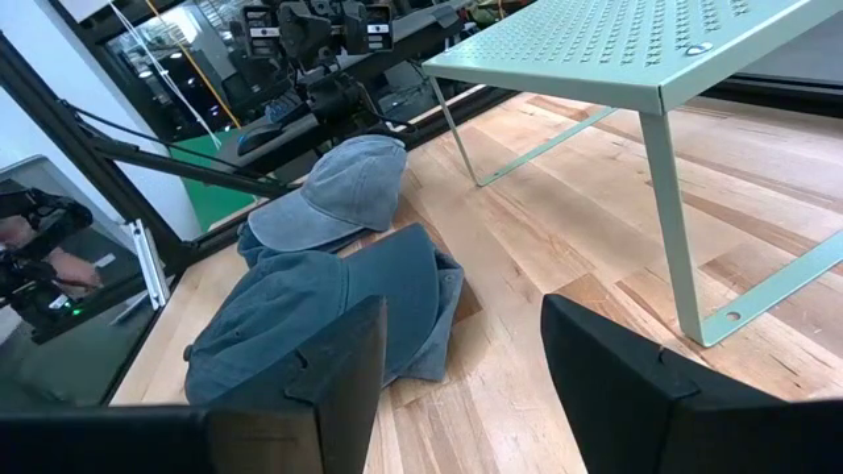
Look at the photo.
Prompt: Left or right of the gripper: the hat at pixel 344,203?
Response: Left

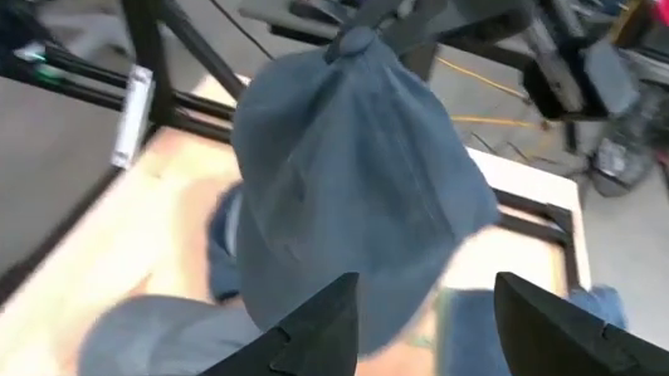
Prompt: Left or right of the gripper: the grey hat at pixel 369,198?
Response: Left

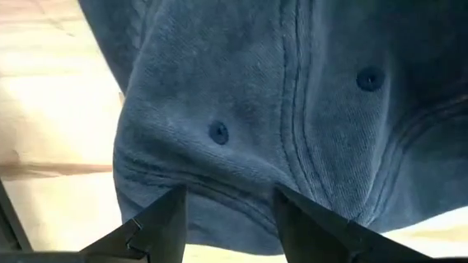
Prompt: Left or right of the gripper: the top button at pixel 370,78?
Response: Right

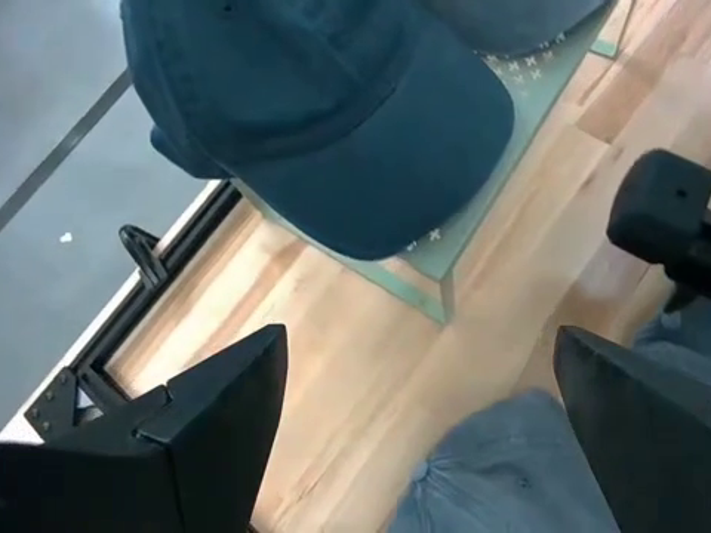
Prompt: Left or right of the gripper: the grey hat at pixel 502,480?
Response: Right

